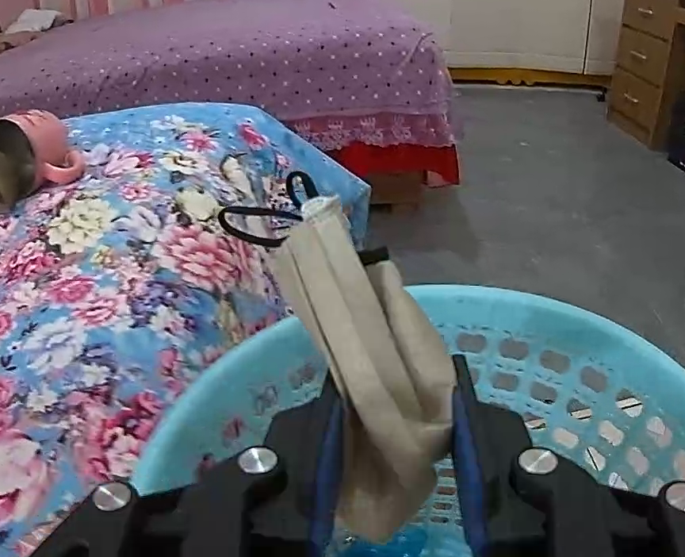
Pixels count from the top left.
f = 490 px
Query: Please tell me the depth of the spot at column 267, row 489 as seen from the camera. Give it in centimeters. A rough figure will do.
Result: 8cm.
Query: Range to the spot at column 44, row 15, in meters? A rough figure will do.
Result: 2.26m.
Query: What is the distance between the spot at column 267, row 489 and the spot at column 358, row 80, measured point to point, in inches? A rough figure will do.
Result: 41in.
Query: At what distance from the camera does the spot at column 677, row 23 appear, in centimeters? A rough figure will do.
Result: 132cm.
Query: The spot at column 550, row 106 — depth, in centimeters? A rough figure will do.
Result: 207cm.
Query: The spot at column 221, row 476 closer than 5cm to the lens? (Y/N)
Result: N.
